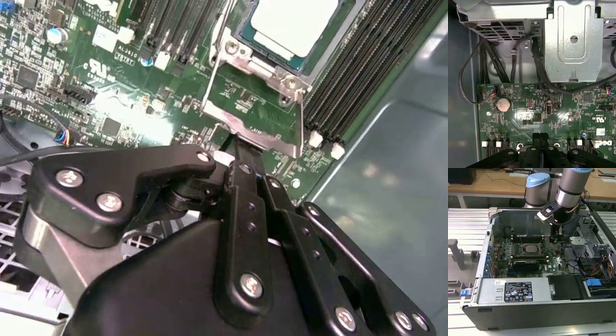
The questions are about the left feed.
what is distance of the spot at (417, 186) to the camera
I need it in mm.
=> It's roughly 151 millimetres from the lens.
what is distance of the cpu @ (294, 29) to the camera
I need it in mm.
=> It's roughly 169 millimetres from the lens.
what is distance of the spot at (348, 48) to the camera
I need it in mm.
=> It's roughly 182 millimetres from the lens.
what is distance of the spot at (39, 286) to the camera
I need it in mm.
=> It's roughly 165 millimetres from the lens.
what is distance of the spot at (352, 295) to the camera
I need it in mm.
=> It's roughly 94 millimetres from the lens.
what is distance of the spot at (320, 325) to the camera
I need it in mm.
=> It's roughly 64 millimetres from the lens.
